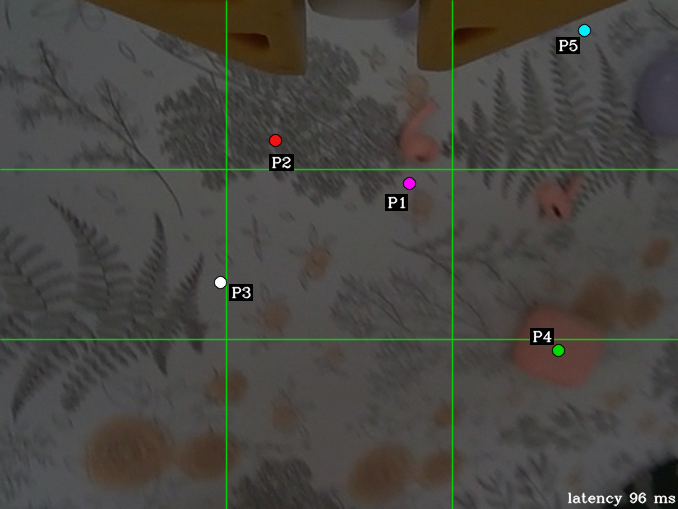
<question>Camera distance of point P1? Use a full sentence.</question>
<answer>Seen from the camera, point P1 lies at a depth of 34.1 cm.</answer>
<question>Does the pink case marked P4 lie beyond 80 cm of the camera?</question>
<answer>Nope.</answer>
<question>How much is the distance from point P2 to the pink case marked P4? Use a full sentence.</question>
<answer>A straight line from point P2 to the pink case marked P4 would be 21.0 cm long.</answer>
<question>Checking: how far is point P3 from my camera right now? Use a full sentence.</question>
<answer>The image puts point P3 at a depth of 31.8 cm.</answer>
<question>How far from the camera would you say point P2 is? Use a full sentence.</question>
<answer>Judging by eye, point P2 is 30.8 cm from the camera.</answer>
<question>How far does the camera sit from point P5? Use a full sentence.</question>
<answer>The depth of point P5 is 35.5 cm.</answer>
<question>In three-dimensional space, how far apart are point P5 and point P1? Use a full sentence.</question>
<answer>Going straight from point P5 to point P1 covers 12.9 cm.</answer>
